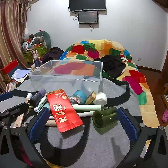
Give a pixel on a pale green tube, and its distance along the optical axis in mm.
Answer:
(86, 107), 205 mm

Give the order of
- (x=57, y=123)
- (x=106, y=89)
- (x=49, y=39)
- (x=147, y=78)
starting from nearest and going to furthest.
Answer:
1. (x=57, y=123)
2. (x=106, y=89)
3. (x=147, y=78)
4. (x=49, y=39)

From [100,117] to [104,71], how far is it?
1.649ft

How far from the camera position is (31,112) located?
0.194 meters

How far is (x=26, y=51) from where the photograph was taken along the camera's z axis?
4.675ft

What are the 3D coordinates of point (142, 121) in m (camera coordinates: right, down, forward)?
(0.169, 0.107, 0.165)

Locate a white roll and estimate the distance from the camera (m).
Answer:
(100, 99), 0.203 m

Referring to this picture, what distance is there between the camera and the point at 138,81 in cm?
51.1

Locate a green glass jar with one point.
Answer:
(104, 116)

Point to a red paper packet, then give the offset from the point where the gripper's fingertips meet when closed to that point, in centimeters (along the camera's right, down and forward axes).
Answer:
(64,110), offset (-4.8, 2.4, 5.4)

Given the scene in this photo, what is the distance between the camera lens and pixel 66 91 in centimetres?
26.1

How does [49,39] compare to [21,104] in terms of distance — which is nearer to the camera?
[21,104]

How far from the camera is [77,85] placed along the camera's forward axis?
0.234 metres

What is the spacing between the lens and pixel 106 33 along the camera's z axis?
1.390 meters

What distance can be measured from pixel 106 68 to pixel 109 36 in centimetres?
123.4

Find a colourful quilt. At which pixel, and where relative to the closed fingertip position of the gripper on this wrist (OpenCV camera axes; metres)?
[97,51], offset (0.159, -0.411, 0.728)

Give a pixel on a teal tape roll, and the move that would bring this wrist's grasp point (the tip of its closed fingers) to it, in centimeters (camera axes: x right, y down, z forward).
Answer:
(80,96), offset (-1.0, -0.5, 8.7)

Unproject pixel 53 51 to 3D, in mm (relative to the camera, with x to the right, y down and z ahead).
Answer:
(-413, -447, 975)

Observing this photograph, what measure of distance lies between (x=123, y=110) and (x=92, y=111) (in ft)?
0.371

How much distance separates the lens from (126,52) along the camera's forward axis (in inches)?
33.58

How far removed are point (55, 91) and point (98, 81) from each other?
0.403 feet

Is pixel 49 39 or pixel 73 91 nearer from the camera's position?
pixel 73 91

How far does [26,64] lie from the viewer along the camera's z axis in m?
1.576
